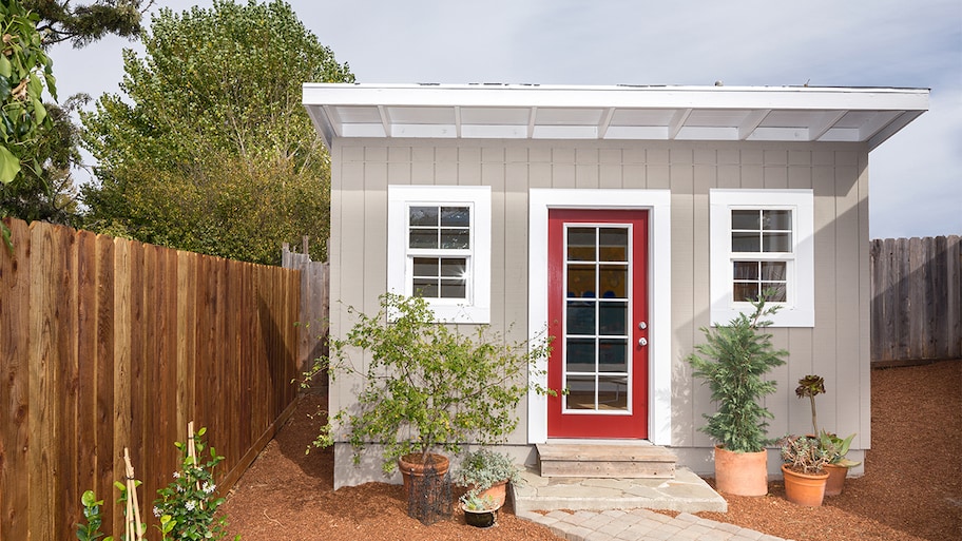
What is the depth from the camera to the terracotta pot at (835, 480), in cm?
506.2
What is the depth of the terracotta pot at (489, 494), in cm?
452.3
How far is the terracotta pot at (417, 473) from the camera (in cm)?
446.5
